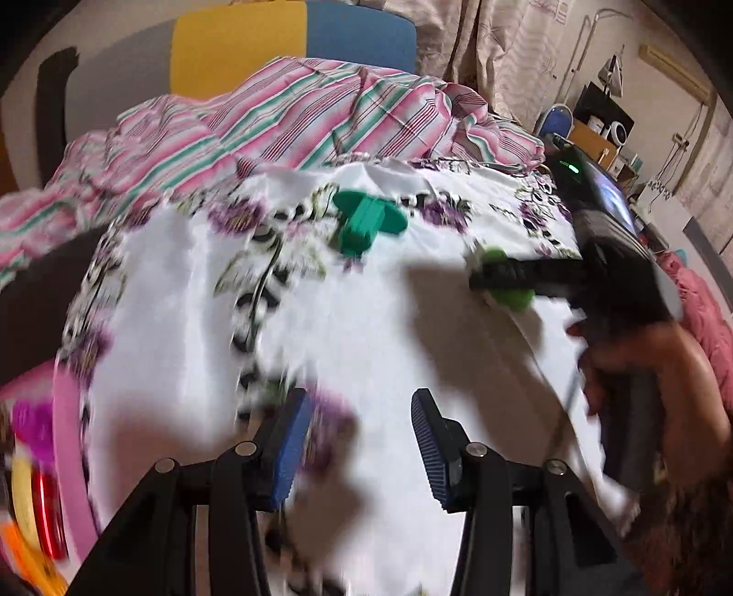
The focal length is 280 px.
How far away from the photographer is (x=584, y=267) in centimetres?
11.2

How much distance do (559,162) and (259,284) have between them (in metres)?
0.229

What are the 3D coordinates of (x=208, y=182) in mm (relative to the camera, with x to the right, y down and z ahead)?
(-260, -236, 390)

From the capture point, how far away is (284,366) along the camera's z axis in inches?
6.80

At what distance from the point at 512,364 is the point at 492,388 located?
0.112 feet

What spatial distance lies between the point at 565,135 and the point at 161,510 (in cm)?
236.5

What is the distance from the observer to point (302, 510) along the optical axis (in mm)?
125

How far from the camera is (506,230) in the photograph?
31.1cm

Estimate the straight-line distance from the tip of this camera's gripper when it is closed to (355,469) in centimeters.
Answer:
5.1

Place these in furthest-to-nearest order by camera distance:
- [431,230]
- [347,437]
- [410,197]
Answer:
1. [410,197]
2. [431,230]
3. [347,437]

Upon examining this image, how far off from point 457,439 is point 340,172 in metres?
0.329

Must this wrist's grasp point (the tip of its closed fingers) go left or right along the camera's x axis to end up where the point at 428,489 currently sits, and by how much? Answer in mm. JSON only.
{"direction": "right", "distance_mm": 40}

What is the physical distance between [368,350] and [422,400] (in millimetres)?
88

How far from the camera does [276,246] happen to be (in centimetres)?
23.2

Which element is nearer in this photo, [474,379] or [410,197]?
[474,379]

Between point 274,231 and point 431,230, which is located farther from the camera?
point 431,230

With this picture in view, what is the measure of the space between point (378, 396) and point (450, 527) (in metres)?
0.097

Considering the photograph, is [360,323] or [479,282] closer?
[360,323]

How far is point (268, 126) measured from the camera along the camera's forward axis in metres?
0.433

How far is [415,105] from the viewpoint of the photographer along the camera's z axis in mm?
410

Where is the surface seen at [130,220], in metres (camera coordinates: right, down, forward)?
(-0.270, -0.117, 0.233)

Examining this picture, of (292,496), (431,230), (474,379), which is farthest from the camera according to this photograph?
(431,230)

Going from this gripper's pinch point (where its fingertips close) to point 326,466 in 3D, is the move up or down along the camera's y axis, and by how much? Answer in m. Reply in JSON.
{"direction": "down", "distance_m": 0.047}

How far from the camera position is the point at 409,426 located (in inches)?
6.48

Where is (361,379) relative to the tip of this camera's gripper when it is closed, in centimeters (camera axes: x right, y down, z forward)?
(0.1, 0.3, 4.7)

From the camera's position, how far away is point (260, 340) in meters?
0.180

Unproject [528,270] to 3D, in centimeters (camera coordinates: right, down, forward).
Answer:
(10.0, -3.0, 14.4)
